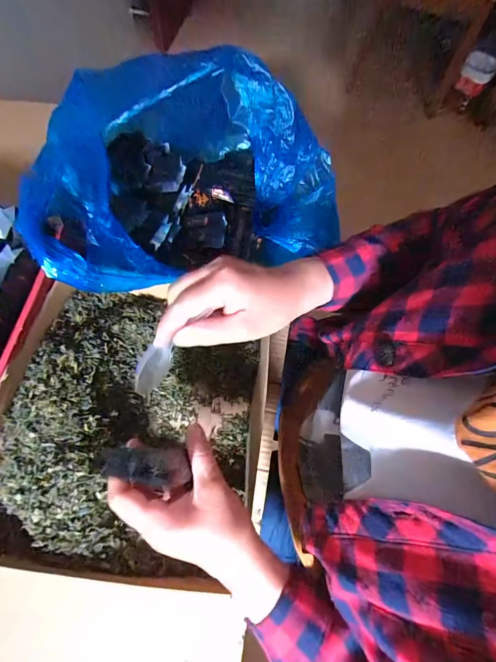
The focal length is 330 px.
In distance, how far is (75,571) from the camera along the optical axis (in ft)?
0.997

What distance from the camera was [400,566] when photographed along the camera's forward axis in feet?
0.619

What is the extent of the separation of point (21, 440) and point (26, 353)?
0.361 ft

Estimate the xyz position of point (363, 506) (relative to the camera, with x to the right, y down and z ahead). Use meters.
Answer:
(0.079, 0.119, 0.224)

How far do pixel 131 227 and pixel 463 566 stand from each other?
50.0 cm

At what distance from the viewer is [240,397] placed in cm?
44.3

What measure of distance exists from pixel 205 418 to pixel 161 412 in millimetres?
58

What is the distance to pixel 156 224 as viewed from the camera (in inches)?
19.48

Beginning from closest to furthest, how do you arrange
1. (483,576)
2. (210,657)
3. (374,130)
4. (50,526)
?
(483,576)
(50,526)
(210,657)
(374,130)

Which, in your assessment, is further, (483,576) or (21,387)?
(21,387)

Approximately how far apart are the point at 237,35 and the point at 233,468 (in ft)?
2.266

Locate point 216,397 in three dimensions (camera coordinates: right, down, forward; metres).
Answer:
(-0.043, 0.089, 0.444)

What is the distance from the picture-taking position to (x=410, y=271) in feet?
1.080

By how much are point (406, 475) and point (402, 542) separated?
38 mm

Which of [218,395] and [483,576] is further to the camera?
[218,395]

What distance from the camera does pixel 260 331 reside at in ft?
0.931

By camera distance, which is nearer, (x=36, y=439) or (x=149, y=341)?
(x=36, y=439)

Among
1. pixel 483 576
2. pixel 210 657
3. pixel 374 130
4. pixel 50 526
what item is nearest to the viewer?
pixel 483 576

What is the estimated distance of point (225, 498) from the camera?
0.274m

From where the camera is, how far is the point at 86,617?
38.6 centimetres

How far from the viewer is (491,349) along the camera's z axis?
189 mm

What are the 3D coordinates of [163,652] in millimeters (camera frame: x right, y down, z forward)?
(-94, 354, 363)

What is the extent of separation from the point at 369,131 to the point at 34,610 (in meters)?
0.780
